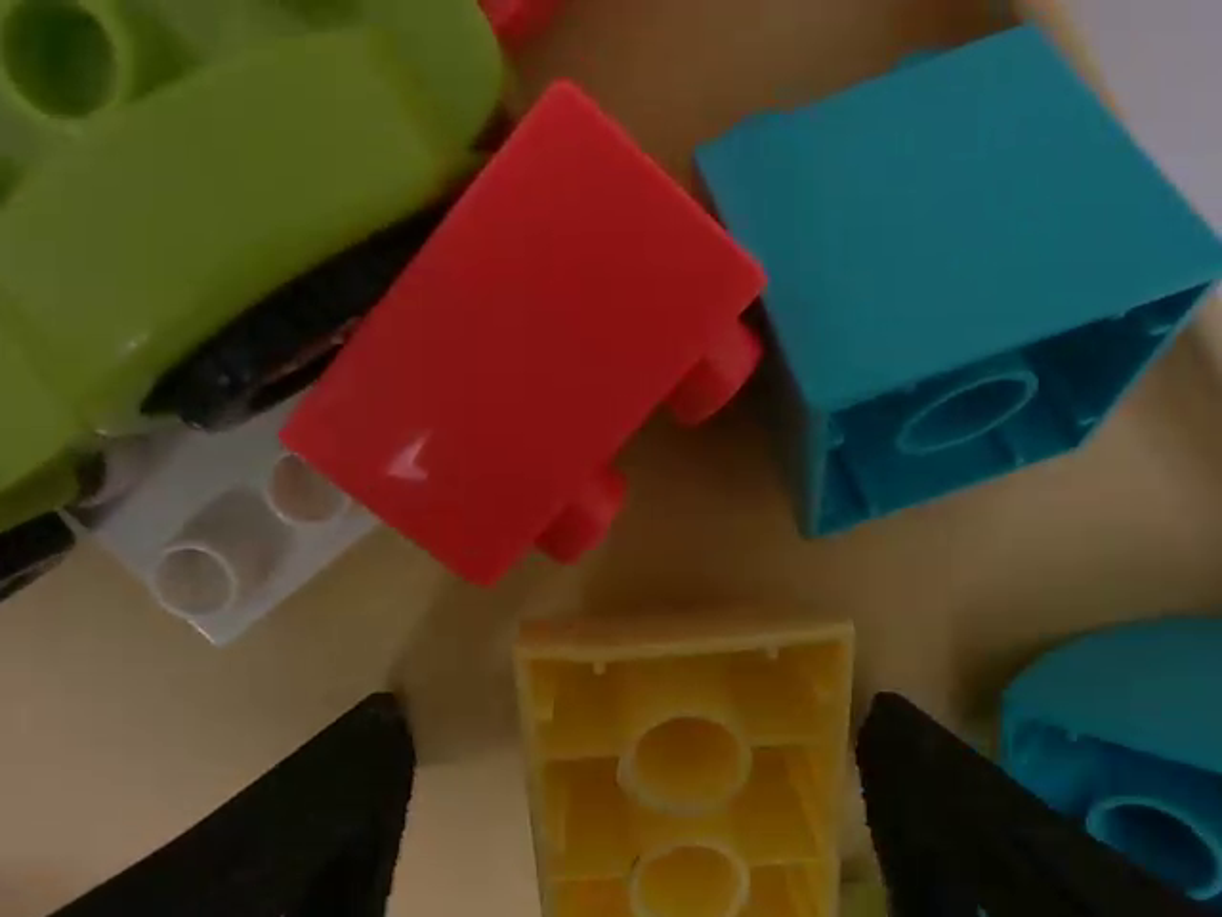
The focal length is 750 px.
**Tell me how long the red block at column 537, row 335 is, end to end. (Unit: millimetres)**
Roughly 32 millimetres

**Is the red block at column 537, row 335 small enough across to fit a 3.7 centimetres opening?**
Yes

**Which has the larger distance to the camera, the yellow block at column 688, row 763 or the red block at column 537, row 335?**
The yellow block

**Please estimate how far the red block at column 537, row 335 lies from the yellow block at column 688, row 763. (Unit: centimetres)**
Roughly 5.0 centimetres

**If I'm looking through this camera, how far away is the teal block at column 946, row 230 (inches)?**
Roughly 2.3 inches

